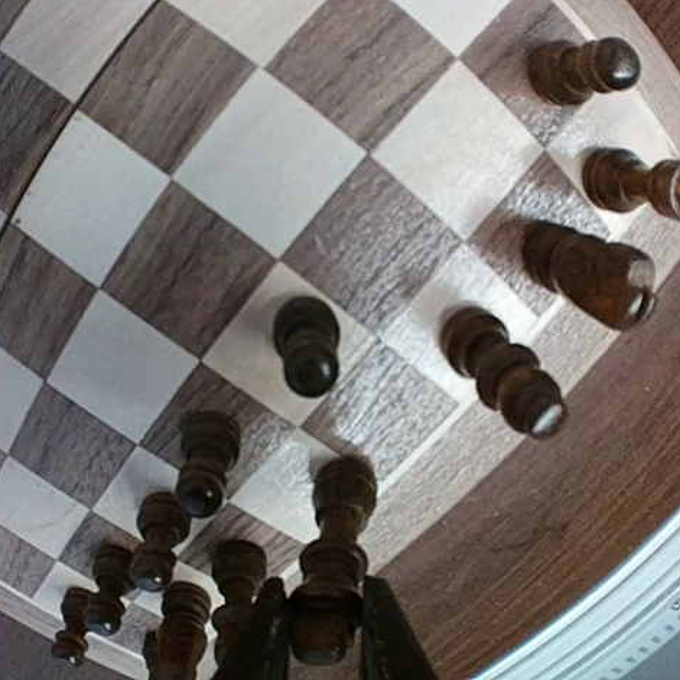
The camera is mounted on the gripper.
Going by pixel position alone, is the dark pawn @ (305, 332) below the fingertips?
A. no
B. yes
A. no
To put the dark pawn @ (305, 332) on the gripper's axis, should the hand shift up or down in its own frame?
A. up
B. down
A. up
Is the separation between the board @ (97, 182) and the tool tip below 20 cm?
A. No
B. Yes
B. Yes
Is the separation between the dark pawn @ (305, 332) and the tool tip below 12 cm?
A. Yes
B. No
A. Yes
